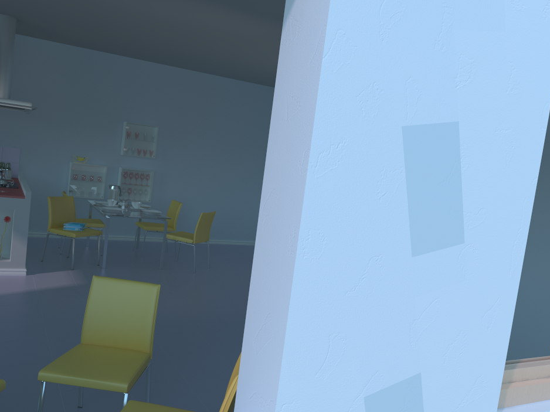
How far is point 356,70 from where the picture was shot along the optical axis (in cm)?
112

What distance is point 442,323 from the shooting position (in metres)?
1.36

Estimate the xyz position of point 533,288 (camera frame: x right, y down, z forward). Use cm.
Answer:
(206, 66, 411)

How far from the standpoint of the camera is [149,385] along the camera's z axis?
8.60ft

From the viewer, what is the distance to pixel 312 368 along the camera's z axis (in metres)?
1.18

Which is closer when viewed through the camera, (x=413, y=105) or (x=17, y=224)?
(x=413, y=105)

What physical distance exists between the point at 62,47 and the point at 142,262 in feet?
9.66

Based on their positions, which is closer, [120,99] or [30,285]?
[30,285]

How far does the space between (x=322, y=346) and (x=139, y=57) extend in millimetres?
6440

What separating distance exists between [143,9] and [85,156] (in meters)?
3.09

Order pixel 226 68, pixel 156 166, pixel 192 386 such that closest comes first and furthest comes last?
pixel 192 386
pixel 226 68
pixel 156 166

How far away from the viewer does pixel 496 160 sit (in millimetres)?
1366

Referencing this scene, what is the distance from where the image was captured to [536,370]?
172 cm

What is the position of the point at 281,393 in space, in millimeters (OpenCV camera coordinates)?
(14, 416, 1148)

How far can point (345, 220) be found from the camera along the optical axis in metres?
1.16

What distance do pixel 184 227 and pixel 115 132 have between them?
1679 mm

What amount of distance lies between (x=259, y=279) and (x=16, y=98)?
6292 mm

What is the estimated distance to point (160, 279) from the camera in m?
5.47

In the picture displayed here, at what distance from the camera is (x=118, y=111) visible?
7.07m

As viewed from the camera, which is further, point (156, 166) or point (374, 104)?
point (156, 166)

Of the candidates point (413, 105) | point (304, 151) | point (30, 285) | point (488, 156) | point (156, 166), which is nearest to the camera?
point (304, 151)

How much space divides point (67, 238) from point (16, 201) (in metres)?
2.17

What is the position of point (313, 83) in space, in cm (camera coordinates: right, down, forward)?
(8, -26, 110)
